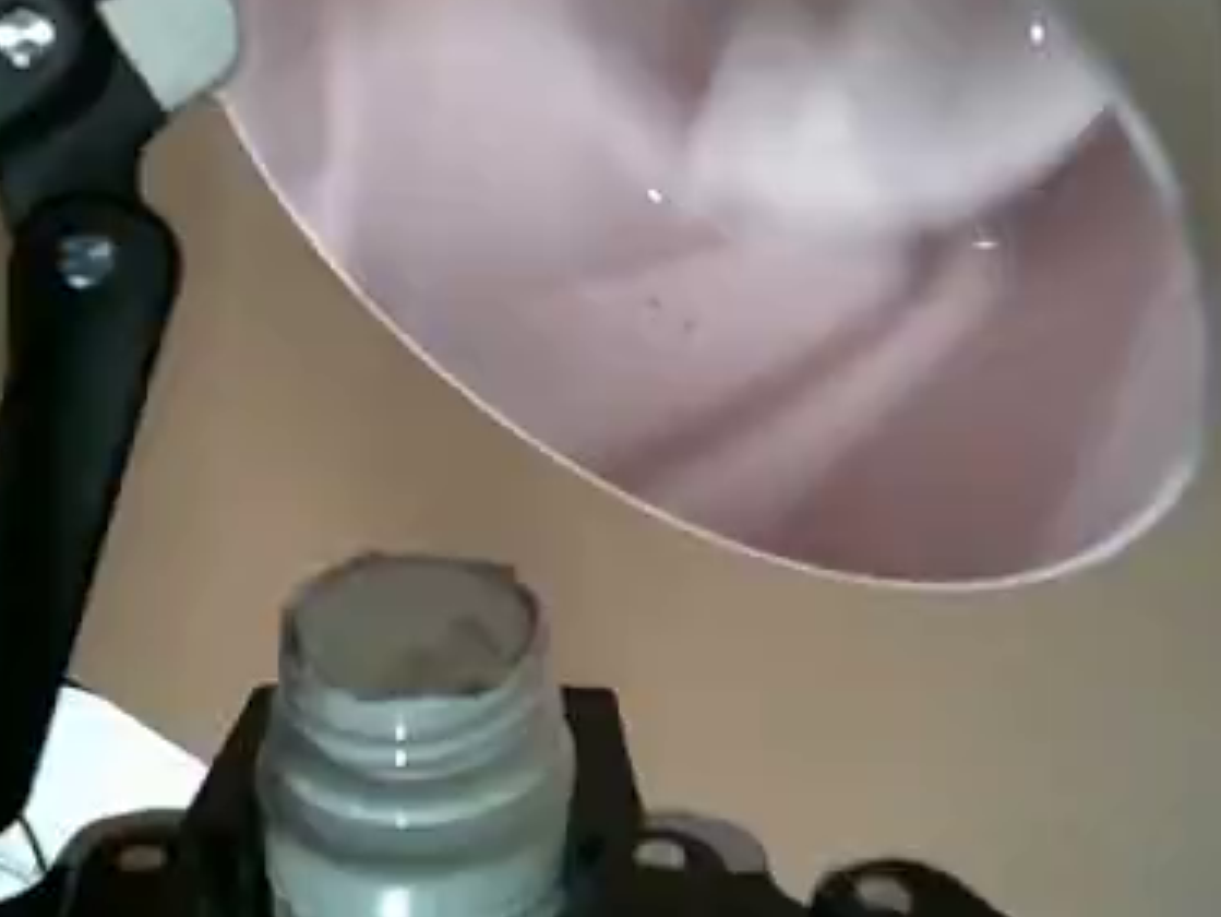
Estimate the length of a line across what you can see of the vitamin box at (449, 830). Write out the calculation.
Actual size ≈ 2.9 cm
Opposite edges: (263, 830), (567, 830)
Apparent size = 567 − 263 = 304 px
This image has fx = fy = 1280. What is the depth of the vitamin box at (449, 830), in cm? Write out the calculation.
Depth = focal length × actual size / apparent size = 1280 × 2.9 / 304 = 12.2 cm
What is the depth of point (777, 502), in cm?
18.6
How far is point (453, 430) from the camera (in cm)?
50.0
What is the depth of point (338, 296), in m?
0.510
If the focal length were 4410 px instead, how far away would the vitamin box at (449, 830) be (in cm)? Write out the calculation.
Depth = focal length × actual size / apparent size = 4410 × 2.9 / 304 = 42.1 cm
